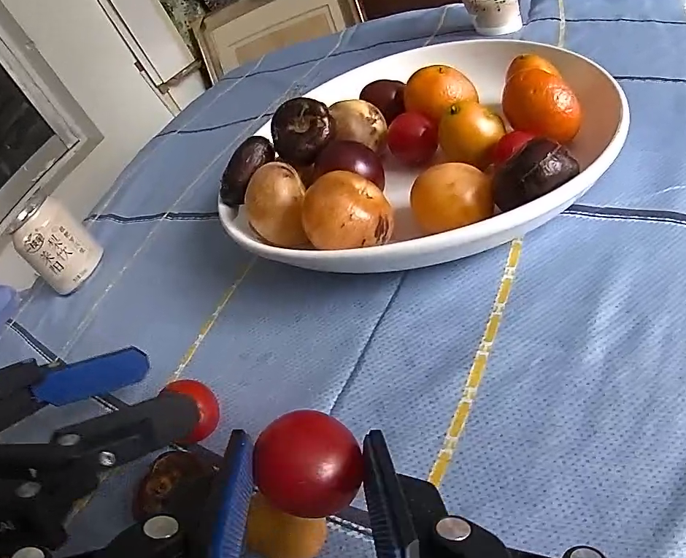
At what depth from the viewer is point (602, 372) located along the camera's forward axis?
5.69 inches

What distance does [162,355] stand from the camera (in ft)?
0.836

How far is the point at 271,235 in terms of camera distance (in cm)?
22.8

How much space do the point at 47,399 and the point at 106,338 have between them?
0.126 metres

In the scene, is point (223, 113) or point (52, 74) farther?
point (52, 74)

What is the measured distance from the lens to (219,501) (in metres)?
0.082

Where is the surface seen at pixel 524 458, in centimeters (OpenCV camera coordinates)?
(6.3, 5.9, 13.6)

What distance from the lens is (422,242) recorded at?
170 mm

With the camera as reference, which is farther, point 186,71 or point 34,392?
point 186,71

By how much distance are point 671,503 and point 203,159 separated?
47.9 centimetres

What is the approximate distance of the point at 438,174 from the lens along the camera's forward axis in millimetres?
196

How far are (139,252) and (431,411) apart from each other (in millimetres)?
309

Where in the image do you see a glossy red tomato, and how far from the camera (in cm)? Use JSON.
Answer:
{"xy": [308, 462], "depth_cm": 11.0}

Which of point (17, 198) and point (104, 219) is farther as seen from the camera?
point (17, 198)

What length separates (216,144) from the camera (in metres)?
0.474

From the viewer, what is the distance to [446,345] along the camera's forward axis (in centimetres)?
18.1

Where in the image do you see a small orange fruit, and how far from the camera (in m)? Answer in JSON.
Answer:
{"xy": [286, 537], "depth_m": 0.126}

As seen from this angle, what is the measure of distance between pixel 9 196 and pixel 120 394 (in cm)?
129.6

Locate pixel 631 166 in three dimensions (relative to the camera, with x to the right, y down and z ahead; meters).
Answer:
(0.160, -0.067, 0.208)
